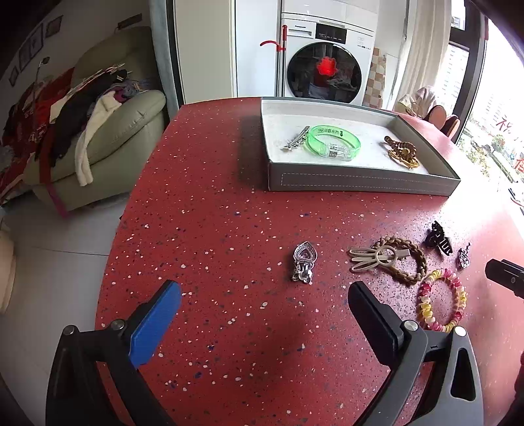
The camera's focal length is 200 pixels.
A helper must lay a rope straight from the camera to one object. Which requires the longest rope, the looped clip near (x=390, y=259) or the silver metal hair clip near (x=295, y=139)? The silver metal hair clip
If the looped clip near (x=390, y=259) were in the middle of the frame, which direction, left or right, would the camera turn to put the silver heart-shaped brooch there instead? Left
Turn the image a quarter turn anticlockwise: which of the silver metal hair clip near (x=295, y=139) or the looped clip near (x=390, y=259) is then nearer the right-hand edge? The looped clip
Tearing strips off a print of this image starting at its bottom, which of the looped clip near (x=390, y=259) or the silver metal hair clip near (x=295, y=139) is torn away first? The looped clip
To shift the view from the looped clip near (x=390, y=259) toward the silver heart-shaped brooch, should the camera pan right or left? Left
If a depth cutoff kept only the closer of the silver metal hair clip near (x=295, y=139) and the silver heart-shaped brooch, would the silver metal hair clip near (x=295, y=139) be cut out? Yes
